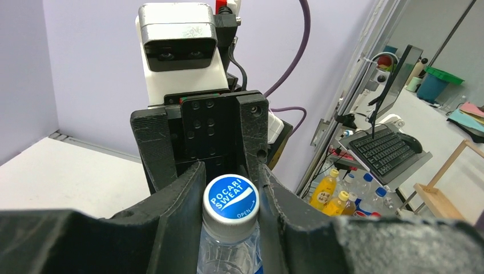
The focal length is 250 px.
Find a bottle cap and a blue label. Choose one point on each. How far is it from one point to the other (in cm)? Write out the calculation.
Bottle cap: pixel (343, 195), depth ≈ 79.4 cm
Blue label: pixel (232, 197), depth ≈ 12.2 cm
Difference across the image ≈ 36.9 cm
Depth difference = 79.4 - 12.2 = 67.2 cm
Total distance = sqrt(difference across the image^2 + depth difference^2) = sqrt(36.9^2 + 67.2^2) = 76.7 cm
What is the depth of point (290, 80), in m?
0.88
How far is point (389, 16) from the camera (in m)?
0.67
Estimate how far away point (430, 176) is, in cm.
233.8
